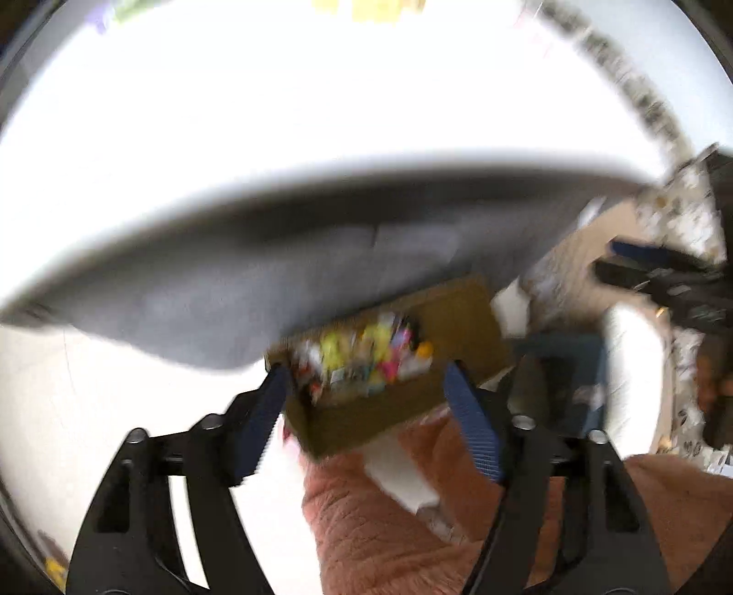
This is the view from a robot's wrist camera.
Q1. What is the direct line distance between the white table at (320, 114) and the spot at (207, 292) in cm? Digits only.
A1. 14.1

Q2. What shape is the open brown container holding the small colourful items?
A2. Rectangular

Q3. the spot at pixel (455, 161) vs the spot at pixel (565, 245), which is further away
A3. spot at pixel (565, 245)

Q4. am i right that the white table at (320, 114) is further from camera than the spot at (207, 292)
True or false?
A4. False

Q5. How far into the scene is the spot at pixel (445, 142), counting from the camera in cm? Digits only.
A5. 8.1

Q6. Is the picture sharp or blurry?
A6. The picture is blurry, especially the white surface near the top.

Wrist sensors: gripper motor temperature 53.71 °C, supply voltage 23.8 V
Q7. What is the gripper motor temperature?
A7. 53.71 °C

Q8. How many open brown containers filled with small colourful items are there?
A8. There is one.

